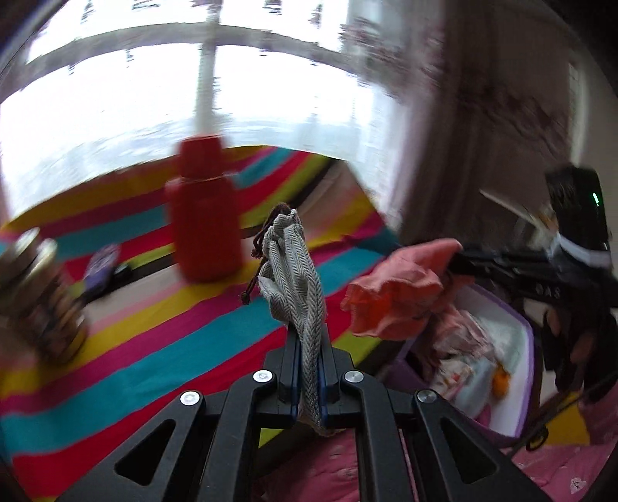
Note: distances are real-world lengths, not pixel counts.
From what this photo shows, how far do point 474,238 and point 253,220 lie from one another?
1.543 m

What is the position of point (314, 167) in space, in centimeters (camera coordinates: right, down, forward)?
(2.1, -23.1, 54.0)

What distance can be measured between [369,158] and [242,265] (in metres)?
0.846

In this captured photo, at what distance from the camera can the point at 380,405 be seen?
62mm

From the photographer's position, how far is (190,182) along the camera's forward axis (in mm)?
305

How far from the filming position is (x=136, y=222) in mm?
434

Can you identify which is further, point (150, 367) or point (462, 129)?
point (462, 129)

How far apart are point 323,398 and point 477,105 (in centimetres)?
166.0

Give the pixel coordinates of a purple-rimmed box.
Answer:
(529, 370)

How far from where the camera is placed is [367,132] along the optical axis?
2.959 feet

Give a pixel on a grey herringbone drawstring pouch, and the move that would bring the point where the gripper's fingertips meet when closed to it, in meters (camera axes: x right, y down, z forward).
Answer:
(296, 270), offset (-0.005, -0.031, -0.017)

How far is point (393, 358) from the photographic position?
281mm

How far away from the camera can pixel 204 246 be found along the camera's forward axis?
34.8cm

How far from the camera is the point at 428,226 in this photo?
1.379 meters

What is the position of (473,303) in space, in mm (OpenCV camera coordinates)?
(361, 86, 417)

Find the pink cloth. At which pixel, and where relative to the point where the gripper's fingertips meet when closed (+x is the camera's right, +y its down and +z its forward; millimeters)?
(402, 289), offset (69, -16, 30)

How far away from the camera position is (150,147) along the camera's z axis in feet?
1.527

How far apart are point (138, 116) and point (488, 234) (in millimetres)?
1910

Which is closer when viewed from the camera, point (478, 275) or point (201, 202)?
point (478, 275)

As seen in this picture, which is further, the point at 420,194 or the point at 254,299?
the point at 420,194
